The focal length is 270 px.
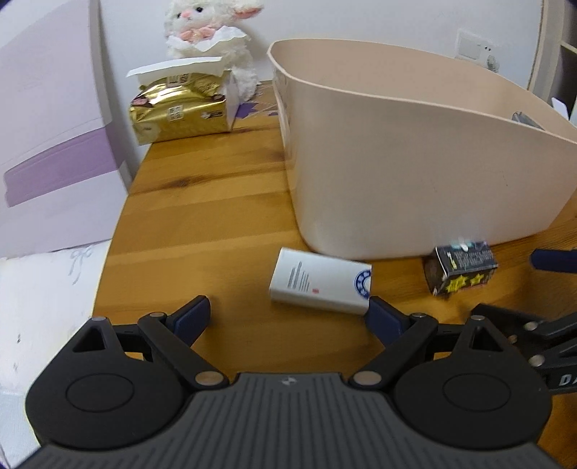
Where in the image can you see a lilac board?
(54, 144)

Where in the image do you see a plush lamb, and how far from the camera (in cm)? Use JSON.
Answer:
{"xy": [209, 28], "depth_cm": 30.1}

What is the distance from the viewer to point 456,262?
15.1 centimetres

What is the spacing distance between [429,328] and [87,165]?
576 millimetres

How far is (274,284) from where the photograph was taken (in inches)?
6.11

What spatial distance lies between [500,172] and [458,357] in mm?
108

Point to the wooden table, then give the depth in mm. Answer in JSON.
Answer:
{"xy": [202, 223], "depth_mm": 211}

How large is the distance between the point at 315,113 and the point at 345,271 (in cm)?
9.6

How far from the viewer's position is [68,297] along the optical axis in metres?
0.422

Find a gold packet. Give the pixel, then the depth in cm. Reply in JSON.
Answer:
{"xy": [180, 107], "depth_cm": 28.8}

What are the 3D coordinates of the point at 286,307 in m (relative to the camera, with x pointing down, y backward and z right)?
(0.045, -0.162, -0.002)

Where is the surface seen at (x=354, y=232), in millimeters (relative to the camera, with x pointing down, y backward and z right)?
(-1, -149, 36)

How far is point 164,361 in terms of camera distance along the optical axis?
0.226 ft

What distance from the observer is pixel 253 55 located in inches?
17.33

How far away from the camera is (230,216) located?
0.216 m

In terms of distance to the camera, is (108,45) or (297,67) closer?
(297,67)

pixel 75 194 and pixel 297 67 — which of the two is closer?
pixel 297 67

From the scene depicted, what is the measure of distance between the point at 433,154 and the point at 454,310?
0.111 m

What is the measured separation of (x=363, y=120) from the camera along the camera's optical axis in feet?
0.309

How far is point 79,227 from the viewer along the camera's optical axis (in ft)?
1.591

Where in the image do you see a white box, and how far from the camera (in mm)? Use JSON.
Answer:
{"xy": [318, 281], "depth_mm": 156}

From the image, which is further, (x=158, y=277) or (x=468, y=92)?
(x=468, y=92)
